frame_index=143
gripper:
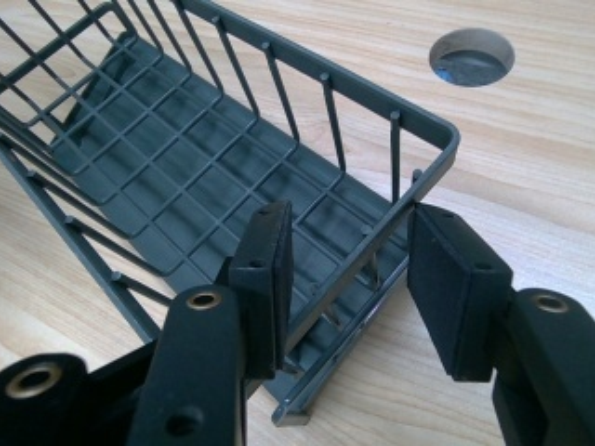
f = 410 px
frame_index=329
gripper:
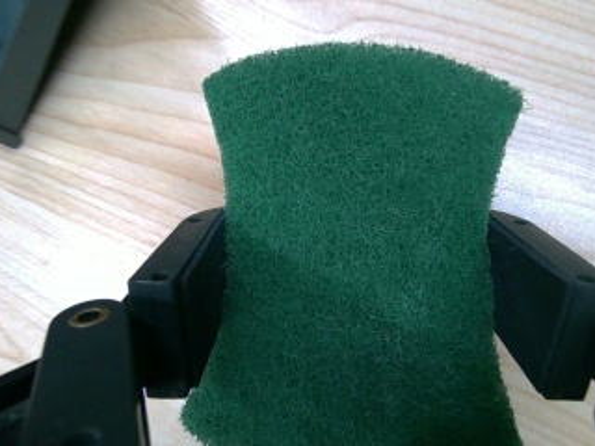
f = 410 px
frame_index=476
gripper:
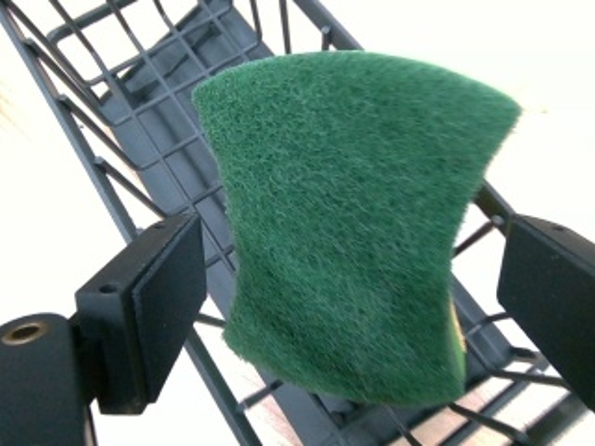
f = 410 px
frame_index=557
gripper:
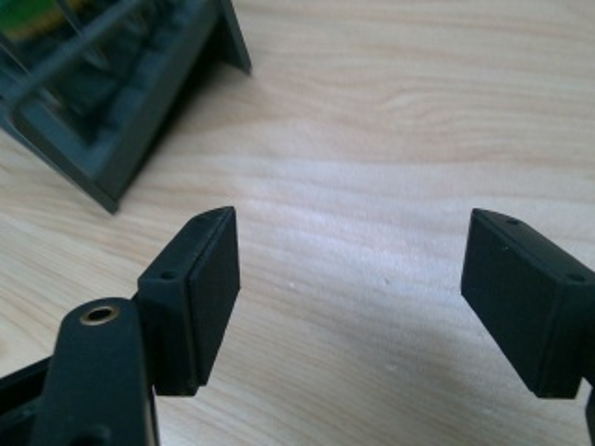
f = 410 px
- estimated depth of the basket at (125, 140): 16.4 cm
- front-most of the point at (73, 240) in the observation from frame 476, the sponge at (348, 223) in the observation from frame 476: the sponge at (348, 223) in the observation from frame 476
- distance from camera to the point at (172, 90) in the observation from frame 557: 16.9 cm
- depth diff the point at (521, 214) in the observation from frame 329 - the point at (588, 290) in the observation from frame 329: 6.4 cm
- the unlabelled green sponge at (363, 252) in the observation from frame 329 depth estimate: 8.1 cm
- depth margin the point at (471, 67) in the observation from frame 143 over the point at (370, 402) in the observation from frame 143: 8.7 cm
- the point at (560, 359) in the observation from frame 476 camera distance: 7.5 cm
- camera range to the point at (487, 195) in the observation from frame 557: 14.5 cm
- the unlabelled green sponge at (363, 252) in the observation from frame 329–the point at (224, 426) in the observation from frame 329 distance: 4.7 cm
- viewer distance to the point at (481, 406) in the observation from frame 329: 7.9 cm
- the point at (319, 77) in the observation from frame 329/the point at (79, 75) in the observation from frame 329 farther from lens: the point at (79, 75) in the observation from frame 329
